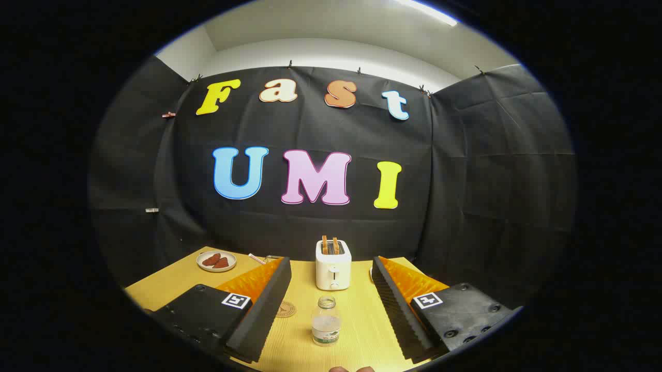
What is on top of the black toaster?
The toaster is white, with what looks like bread sticking out of the top.
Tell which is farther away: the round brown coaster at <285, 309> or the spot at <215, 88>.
The spot at <215, 88>
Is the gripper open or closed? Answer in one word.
Open
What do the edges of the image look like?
The edges are black around a curved, fisheye-style view.
